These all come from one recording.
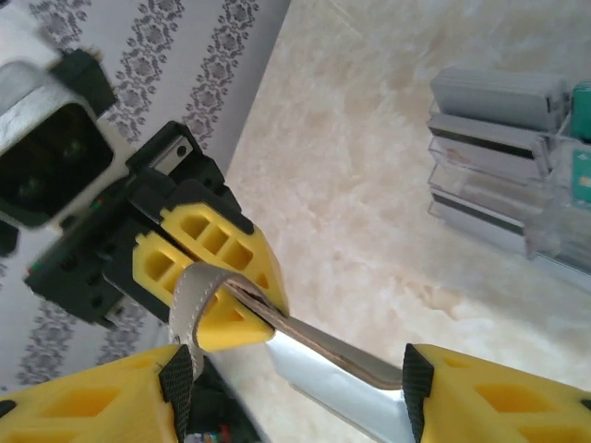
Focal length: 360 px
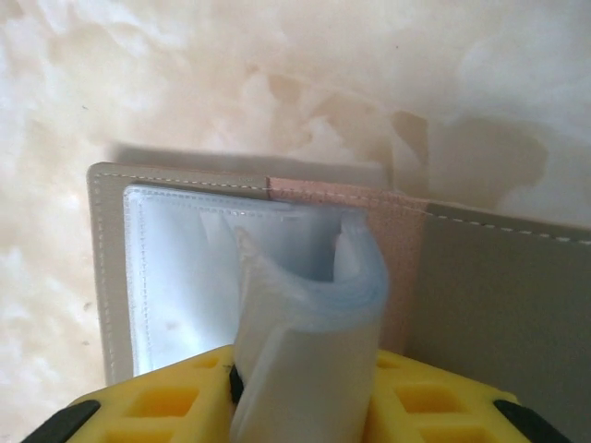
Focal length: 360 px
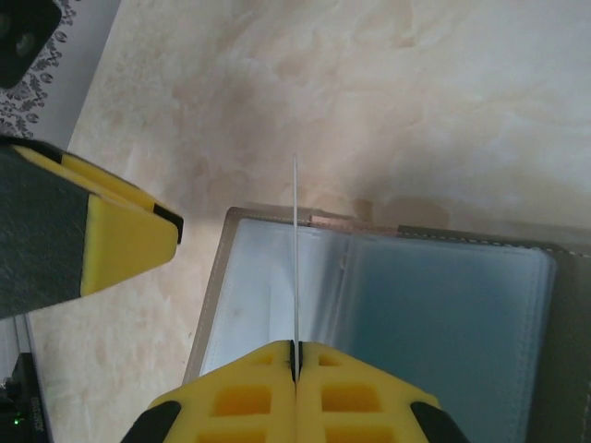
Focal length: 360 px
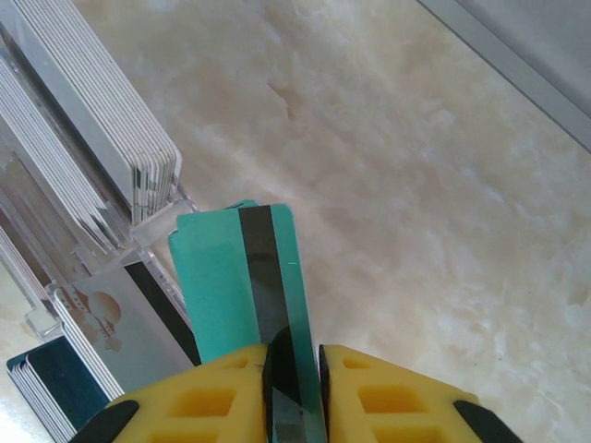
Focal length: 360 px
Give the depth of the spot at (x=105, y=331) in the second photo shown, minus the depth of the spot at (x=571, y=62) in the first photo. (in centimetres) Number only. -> -18.4
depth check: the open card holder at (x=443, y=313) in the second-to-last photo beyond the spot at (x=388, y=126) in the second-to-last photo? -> Nope.
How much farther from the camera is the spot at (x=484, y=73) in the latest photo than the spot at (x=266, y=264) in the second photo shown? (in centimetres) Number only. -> 14.6
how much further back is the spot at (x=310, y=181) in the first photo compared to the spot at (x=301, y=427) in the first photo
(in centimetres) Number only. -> 9.5
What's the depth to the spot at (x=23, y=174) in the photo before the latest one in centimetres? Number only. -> 11.0
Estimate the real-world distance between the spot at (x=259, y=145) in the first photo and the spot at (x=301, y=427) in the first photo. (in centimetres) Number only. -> 46.6
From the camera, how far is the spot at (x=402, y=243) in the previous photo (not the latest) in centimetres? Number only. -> 11.8
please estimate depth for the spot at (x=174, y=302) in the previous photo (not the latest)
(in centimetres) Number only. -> 22.1
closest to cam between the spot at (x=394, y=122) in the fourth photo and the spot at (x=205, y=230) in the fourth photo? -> spot at (x=205, y=230) in the fourth photo
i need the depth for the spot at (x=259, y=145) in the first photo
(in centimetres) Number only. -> 67.5
